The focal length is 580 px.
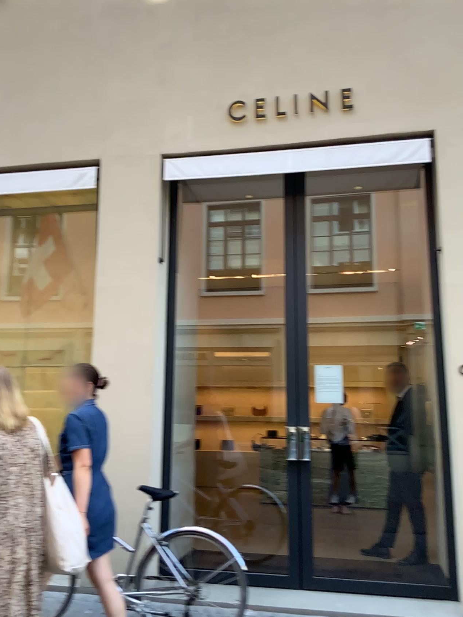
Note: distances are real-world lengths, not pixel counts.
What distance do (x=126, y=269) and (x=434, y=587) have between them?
131 inches

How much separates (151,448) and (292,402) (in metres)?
1.18

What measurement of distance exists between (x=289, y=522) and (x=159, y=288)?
83.0 inches

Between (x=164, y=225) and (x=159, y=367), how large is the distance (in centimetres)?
120

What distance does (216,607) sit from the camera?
13.4 feet

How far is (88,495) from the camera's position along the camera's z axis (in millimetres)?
3041

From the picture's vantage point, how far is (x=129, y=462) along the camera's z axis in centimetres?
458

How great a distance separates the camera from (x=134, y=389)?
4631 mm

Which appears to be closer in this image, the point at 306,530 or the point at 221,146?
the point at 306,530

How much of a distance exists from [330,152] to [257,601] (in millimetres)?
3407

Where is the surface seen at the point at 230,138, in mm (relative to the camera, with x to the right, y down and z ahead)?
(-12, -1448, 4914)

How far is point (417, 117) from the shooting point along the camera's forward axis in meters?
4.70

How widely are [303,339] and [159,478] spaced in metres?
1.58

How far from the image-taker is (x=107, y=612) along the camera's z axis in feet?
10.5

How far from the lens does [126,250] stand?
15.9 ft

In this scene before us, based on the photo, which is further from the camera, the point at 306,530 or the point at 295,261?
the point at 295,261

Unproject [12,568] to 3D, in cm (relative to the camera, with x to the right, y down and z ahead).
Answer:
(-93, 110, 246)

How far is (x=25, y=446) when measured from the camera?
2.60 meters

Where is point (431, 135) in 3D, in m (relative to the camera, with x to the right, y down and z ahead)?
(1.56, -1.34, 4.51)

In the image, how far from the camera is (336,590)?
14.0 ft
